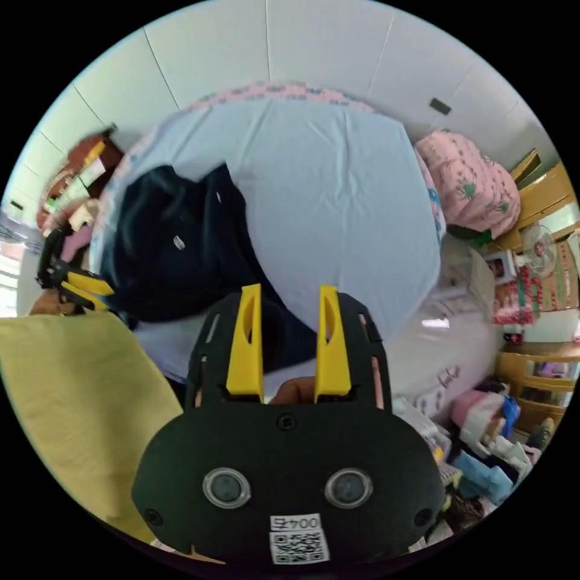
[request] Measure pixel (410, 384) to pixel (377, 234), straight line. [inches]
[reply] 62.8 inches
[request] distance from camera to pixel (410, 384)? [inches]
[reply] 48.1 inches
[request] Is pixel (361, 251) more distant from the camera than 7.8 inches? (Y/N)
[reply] Y
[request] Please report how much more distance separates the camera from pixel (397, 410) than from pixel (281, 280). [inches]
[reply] 28.0 inches
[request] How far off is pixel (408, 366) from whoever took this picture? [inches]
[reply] 48.8 inches
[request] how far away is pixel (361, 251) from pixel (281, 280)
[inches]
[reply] 8.5 inches
